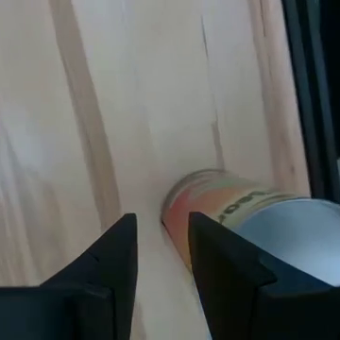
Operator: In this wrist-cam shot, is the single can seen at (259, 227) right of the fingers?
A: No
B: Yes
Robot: B
